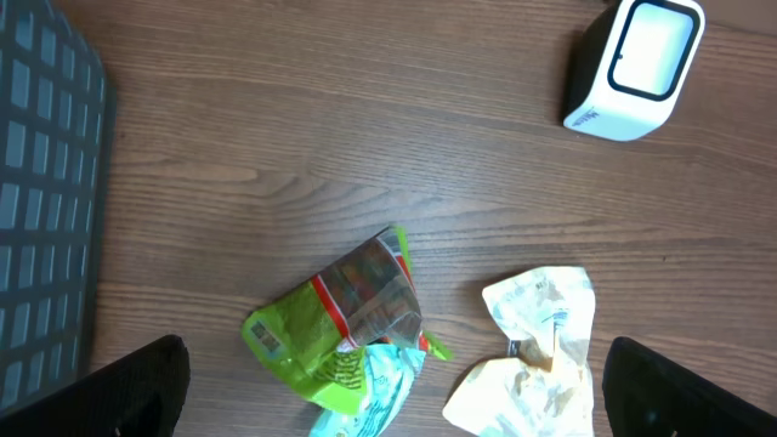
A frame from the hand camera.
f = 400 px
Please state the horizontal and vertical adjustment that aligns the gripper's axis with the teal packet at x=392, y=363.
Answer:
right by 0.2 cm; down by 19.0 cm
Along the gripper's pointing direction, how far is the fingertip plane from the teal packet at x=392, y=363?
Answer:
approx. 18.2 cm
